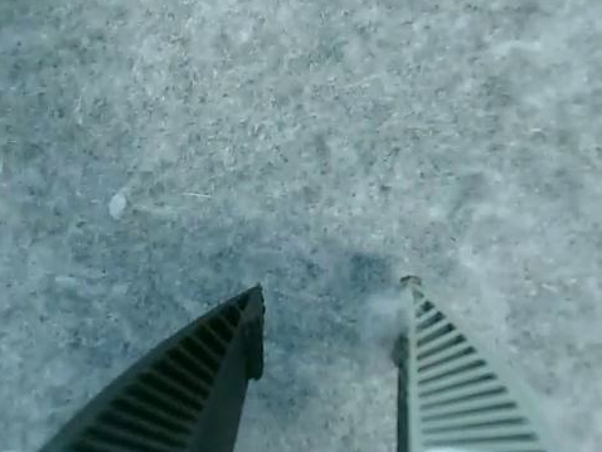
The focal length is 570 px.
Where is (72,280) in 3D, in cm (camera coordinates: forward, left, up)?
(14.3, 5.8, -1.4)

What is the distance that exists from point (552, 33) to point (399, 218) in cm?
5.5

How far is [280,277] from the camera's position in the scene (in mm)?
137

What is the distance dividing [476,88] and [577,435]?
0.264 feet

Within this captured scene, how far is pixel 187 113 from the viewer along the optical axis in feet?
0.47

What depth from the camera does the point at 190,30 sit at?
5.67 inches

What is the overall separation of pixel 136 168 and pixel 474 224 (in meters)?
0.08

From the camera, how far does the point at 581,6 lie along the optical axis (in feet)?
0.44

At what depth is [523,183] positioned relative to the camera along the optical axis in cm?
13.3

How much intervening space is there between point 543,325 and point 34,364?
0.12 metres

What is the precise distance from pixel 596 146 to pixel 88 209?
0.12 meters

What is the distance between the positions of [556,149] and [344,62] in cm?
5.3

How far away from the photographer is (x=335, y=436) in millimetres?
133

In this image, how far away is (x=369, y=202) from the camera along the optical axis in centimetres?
13.6

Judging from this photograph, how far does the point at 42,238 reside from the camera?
0.474ft

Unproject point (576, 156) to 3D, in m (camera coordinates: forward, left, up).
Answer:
(0.132, -0.062, 0.016)

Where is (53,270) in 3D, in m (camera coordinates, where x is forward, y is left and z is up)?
(0.143, 0.063, -0.011)

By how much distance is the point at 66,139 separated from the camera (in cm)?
14.5
